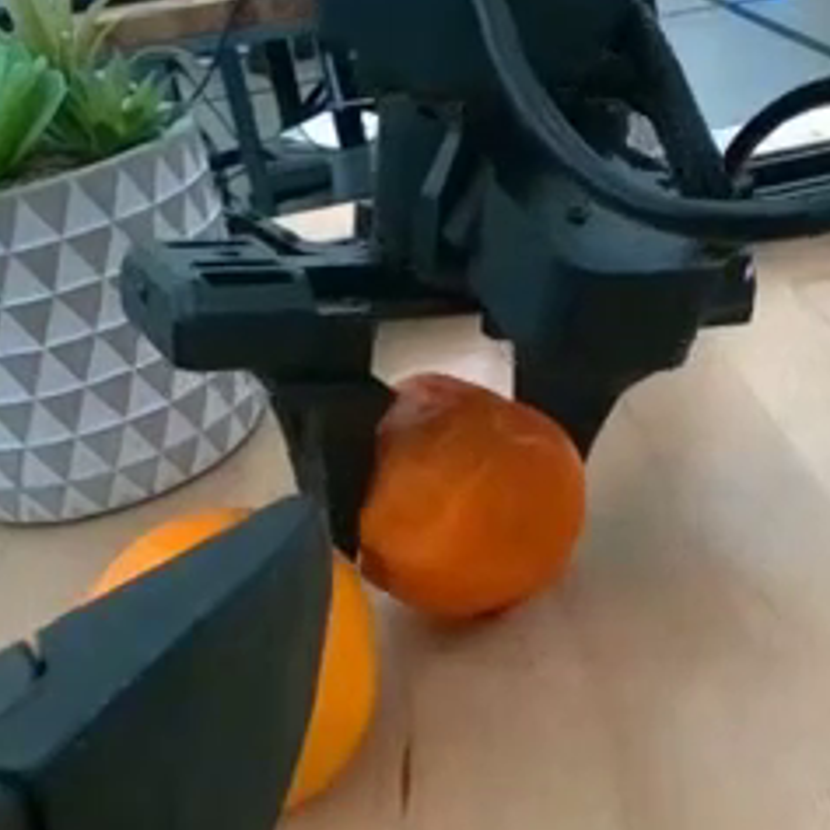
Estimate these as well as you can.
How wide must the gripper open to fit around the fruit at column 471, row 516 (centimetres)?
5.9 cm
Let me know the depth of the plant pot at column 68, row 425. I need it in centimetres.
39.8 cm
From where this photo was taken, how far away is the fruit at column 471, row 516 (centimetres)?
30.3 cm
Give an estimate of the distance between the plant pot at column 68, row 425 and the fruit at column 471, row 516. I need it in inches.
7.0 in
